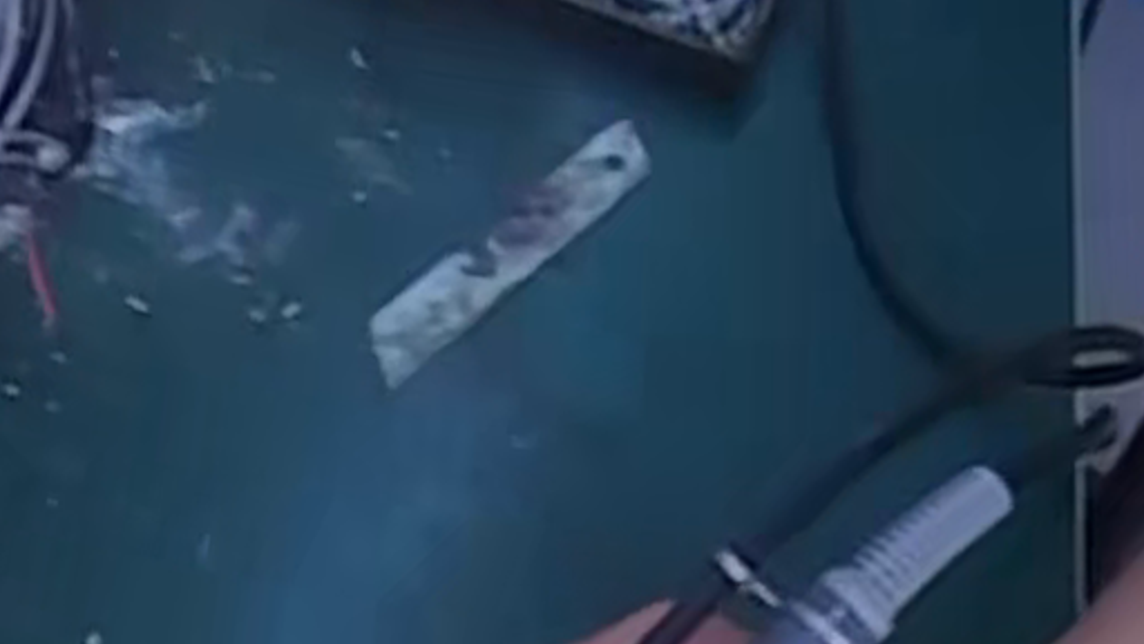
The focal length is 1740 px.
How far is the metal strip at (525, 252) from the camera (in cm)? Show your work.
Opposite edges: (374, 358), (641, 138)
Physical span ≈ 8.7 cm
Span in pixels = √((641 - 374)² + (358 - 138)²) = 346 px
Distance = focal length · physical span / span in pixels = 1740 · 8.7 / 346 = 43.8 cm
